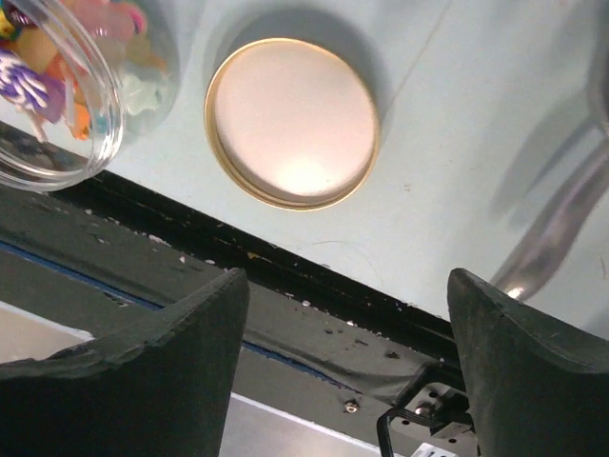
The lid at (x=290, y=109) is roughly 3.5 inches across.
